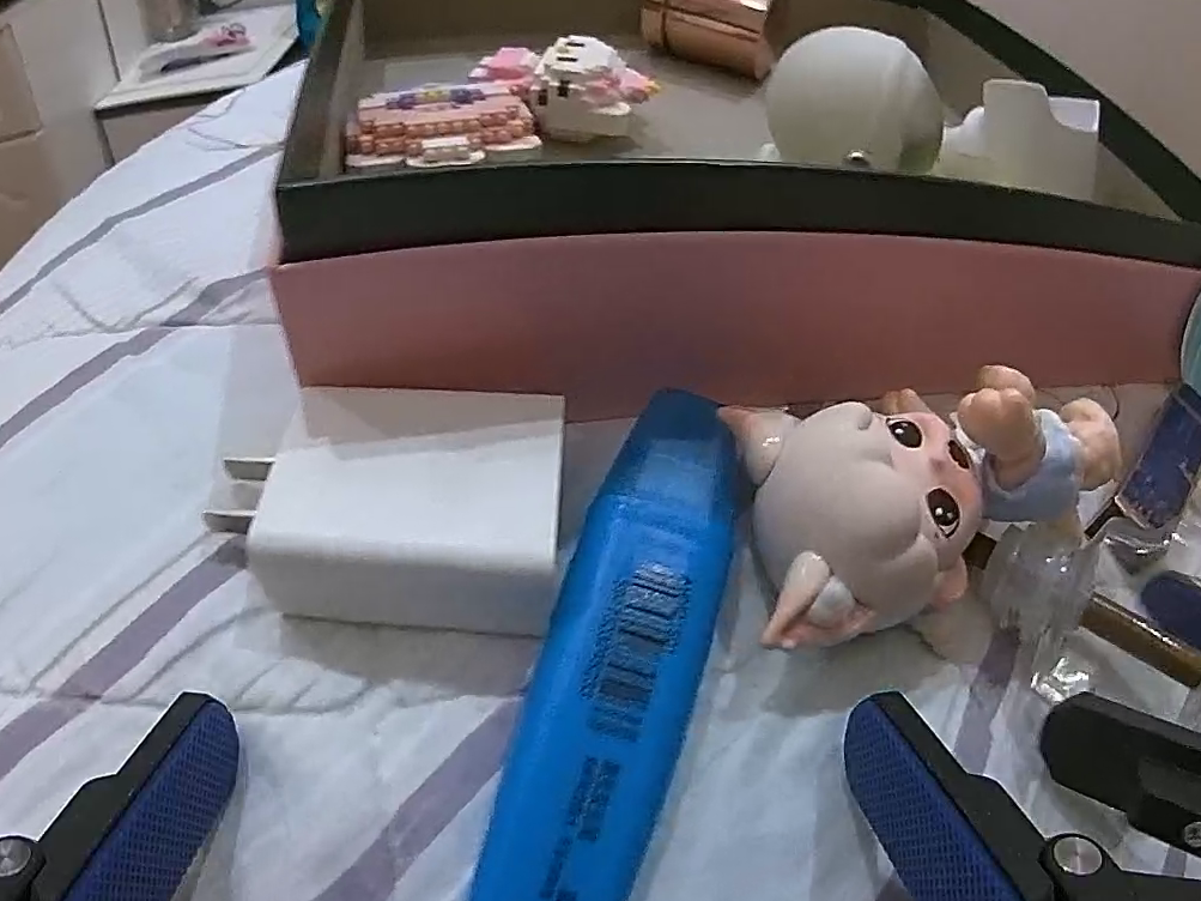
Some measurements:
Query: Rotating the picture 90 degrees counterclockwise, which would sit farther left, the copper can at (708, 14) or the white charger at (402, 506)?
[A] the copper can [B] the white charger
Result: [A]
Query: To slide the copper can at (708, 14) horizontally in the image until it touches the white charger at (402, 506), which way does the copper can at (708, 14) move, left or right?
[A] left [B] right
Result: [A]
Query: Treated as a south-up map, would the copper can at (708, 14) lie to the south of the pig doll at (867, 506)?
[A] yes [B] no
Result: [A]
